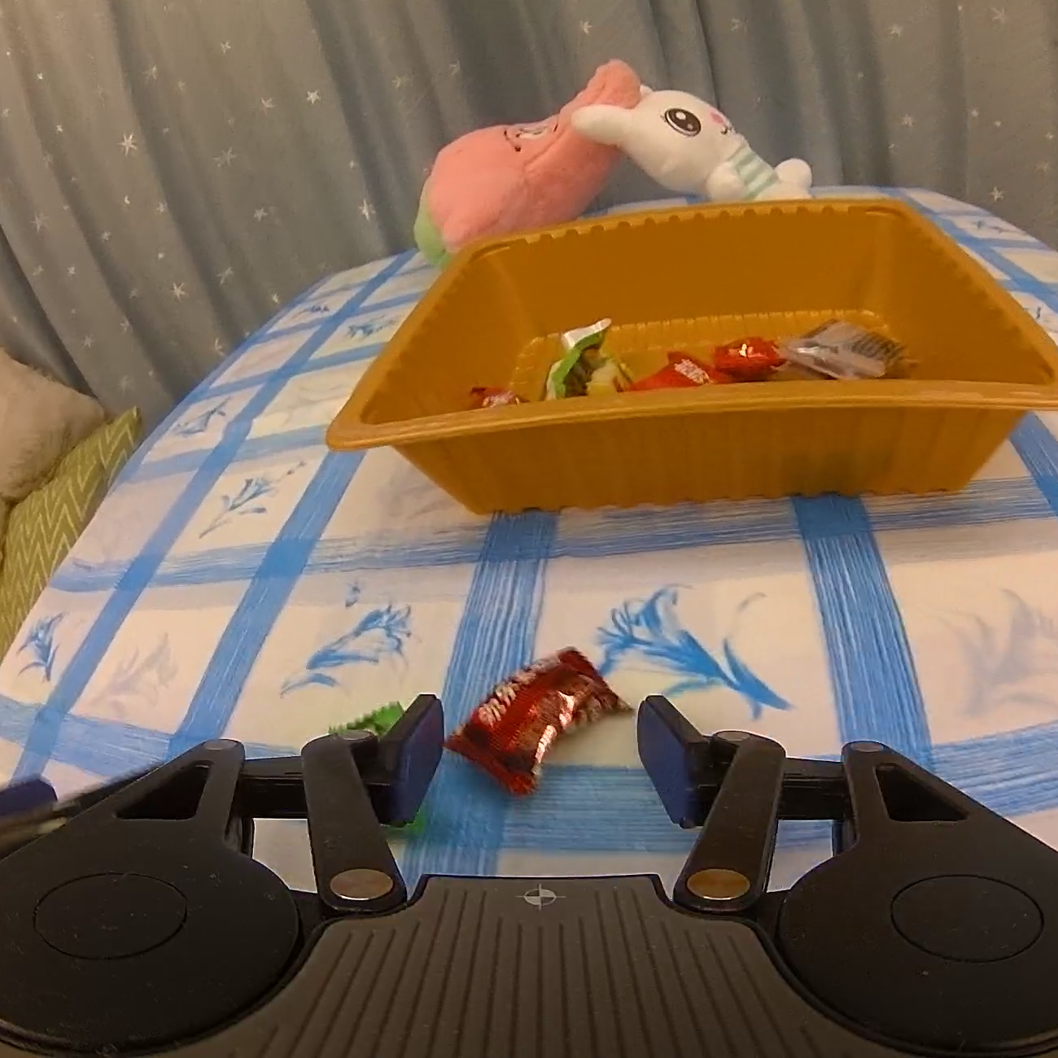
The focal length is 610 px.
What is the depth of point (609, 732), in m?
0.171
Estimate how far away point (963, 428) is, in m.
0.165
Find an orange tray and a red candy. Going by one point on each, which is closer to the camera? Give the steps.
Orange tray: pixel (702, 465), depth: about 20.6 cm
Red candy: pixel (541, 717), depth: about 16.0 cm
Compare the depths: 16.0 < 20.6
Closer: red candy
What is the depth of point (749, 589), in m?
0.195
